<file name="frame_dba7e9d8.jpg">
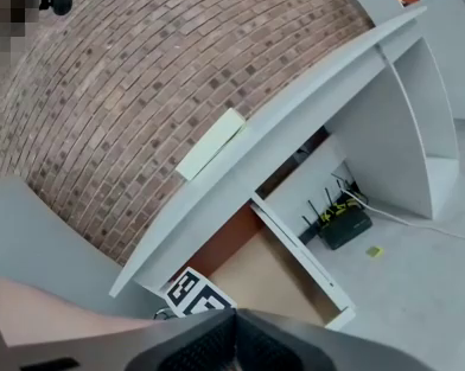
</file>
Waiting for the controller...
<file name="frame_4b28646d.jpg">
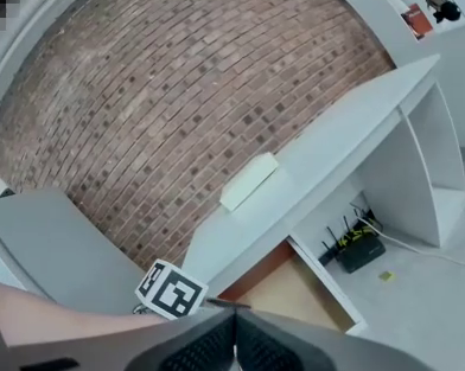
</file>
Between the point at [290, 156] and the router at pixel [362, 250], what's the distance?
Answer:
Roughly 69.1 cm
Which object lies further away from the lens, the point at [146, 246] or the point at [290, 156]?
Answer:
The point at [146, 246]
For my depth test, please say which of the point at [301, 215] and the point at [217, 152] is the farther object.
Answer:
The point at [217, 152]
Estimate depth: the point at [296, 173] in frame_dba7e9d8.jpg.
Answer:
Roughly 83.1 cm
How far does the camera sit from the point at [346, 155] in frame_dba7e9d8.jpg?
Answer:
Roughly 83.5 cm
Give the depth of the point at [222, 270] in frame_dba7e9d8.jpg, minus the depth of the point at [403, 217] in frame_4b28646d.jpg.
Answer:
-21.5 cm
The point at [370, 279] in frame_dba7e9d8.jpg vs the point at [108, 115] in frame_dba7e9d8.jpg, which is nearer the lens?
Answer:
The point at [370, 279] in frame_dba7e9d8.jpg
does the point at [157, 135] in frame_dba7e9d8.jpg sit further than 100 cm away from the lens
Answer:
Nope
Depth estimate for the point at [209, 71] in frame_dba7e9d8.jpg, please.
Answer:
Roughly 78.1 cm
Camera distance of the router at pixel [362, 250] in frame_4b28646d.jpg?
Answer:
Roughly 80.3 cm
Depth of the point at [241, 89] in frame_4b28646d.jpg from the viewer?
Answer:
Roughly 89.5 cm
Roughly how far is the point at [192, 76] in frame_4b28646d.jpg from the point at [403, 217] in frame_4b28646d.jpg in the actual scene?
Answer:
Roughly 127.6 cm
